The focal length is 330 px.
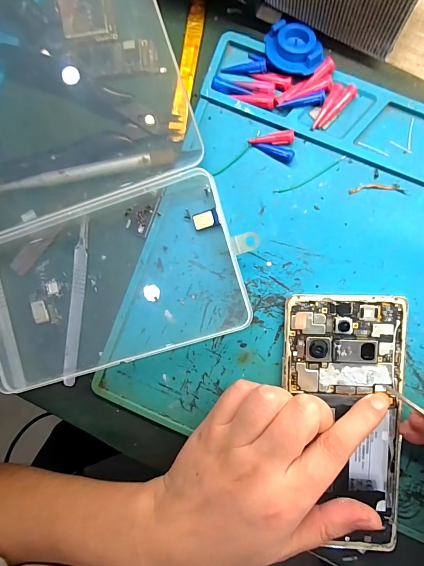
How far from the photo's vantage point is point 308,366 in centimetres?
20.2

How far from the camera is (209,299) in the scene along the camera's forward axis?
0.723ft

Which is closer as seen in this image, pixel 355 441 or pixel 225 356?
pixel 355 441

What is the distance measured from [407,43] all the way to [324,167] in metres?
0.087

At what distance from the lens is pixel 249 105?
0.216m

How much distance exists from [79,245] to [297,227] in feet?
0.476

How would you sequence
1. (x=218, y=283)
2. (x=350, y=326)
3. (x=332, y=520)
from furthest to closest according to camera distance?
1. (x=218, y=283)
2. (x=350, y=326)
3. (x=332, y=520)

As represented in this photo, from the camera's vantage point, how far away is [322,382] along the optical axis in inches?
7.84

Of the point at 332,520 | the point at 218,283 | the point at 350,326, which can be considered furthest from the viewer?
the point at 218,283

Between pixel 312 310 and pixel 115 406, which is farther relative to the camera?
pixel 115 406

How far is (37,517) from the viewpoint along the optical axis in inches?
8.60

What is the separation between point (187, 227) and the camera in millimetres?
223

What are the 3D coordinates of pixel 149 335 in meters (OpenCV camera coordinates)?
(-0.042, 0.037, 0.225)

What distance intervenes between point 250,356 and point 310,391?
0.044 meters

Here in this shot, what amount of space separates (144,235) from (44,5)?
15.1 cm

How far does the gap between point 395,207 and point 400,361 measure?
95 mm

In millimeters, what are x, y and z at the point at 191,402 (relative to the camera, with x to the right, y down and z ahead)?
(-13, 83, 219)

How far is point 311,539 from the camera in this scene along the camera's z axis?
16.4 centimetres

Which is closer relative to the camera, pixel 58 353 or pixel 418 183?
pixel 418 183

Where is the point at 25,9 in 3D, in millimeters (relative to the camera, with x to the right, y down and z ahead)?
(-110, -161, 231)

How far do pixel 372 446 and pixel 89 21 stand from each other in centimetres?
32.1

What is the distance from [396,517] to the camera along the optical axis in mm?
188

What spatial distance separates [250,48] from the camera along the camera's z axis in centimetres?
21.9
